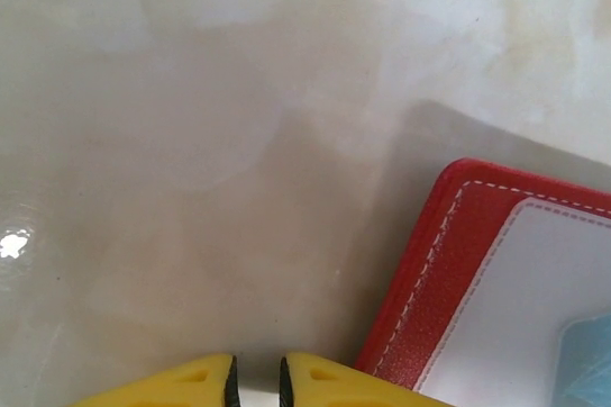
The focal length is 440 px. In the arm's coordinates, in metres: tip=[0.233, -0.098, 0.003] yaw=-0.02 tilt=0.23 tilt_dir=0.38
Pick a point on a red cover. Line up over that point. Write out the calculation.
Red cover: pixel (473, 198)
Going straight down, the gripper lands at: (261, 372)
Offset right in the image ≈ 0.032 m
Offset up in the image ≈ 0.041 m
Image right, in the arm's axes = (cos(yaw), sin(yaw)) = (cos(-0.02), sin(-0.02)) = (1.000, -0.020)
Image up, in the arm's axes = (-sin(yaw), cos(yaw)) = (0.020, 1.000)
Move = offset right * image right + offset up * image up = 0.032 * (1.000, -0.020) + 0.041 * (0.020, 1.000) = (0.033, 0.040) m
New position = tip + move = (0.233, -0.098) + (0.033, 0.040) = (0.266, -0.058) m
Distance to move = sqrt(0.033^2 + 0.040^2) = 0.052 m
Lined up before moving (within 0.02 m)? 0.052 >= 0.02, so no
